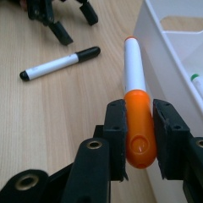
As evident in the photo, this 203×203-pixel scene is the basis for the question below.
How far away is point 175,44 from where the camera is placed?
0.273m

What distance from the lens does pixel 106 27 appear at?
382mm

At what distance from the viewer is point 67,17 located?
380mm

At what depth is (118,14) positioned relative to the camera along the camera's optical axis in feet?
1.353

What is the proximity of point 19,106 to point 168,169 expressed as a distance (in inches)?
9.13

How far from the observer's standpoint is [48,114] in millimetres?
259

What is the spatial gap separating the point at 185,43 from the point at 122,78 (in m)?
0.114

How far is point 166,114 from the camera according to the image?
8.1 centimetres

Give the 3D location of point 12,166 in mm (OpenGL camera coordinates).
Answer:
(-99, -73, -219)

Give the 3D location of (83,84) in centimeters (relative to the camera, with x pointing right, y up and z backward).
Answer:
(-2.7, 2.7, -29.5)

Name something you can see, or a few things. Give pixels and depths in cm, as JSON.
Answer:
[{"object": "orange pen", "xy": [136, 105], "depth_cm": 10.3}]

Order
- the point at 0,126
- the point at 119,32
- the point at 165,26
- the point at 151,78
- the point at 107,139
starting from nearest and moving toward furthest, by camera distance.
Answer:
the point at 107,139 → the point at 151,78 → the point at 0,126 → the point at 119,32 → the point at 165,26

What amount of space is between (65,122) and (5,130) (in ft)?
0.233

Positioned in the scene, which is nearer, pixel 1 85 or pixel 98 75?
pixel 1 85

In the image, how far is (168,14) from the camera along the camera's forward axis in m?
0.228

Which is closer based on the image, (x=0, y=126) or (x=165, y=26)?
(x=0, y=126)

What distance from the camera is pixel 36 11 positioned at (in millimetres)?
291

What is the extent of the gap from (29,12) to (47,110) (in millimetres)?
157
